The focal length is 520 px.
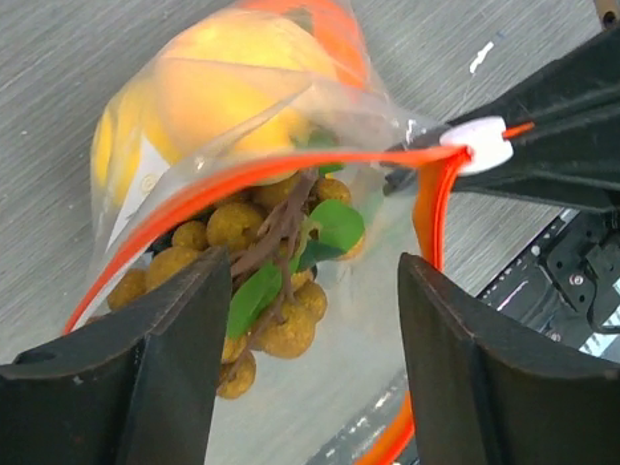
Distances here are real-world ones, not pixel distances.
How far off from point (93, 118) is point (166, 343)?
0.286 metres

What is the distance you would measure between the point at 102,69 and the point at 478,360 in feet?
1.067

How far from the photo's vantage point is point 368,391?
410mm

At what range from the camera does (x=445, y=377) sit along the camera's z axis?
0.305 ft

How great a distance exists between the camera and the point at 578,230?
1.452ft

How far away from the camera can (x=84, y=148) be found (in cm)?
33.3

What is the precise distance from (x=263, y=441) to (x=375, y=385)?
0.093 metres

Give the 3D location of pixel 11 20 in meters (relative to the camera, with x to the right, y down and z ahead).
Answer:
(-0.184, -0.130, 0.314)

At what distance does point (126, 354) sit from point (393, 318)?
1.142 ft

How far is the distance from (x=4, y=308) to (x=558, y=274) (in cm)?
41.8

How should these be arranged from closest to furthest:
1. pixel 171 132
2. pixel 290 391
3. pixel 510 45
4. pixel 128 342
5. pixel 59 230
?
pixel 128 342, pixel 171 132, pixel 59 230, pixel 290 391, pixel 510 45

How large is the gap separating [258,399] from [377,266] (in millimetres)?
131

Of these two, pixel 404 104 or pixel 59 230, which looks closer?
pixel 59 230

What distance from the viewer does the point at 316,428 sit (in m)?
0.400

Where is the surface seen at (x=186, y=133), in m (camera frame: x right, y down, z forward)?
(-0.044, -0.035, 0.184)

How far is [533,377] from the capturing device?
0.183 ft

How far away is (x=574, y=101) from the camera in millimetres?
122

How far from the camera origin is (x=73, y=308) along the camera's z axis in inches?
13.50

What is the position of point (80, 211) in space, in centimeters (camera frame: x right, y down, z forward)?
(-14.8, -1.3, 33.7)

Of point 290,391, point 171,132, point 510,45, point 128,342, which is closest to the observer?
point 128,342

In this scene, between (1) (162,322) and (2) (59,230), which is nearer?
(1) (162,322)

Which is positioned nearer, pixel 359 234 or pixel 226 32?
pixel 226 32

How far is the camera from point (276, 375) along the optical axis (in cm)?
38.7
